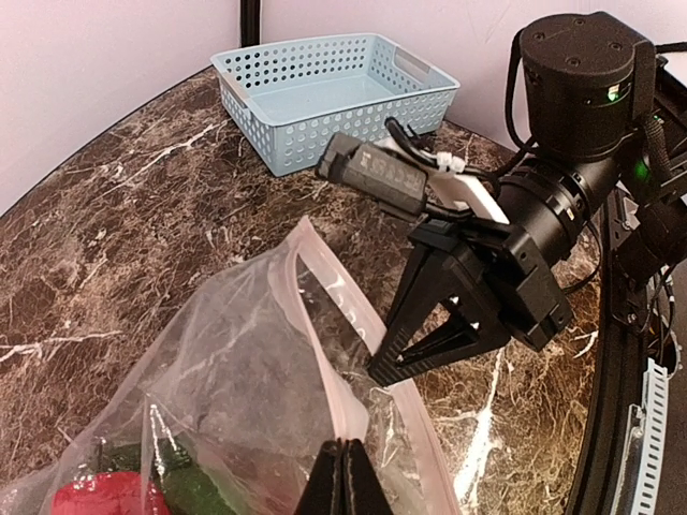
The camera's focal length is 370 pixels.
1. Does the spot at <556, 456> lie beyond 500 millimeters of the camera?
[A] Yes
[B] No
B
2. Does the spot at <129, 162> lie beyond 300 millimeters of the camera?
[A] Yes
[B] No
A
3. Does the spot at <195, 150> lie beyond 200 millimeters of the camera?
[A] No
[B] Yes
B
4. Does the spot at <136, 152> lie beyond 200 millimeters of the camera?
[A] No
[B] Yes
B
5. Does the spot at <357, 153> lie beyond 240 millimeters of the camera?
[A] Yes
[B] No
B
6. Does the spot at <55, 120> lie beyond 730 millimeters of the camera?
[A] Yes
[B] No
B
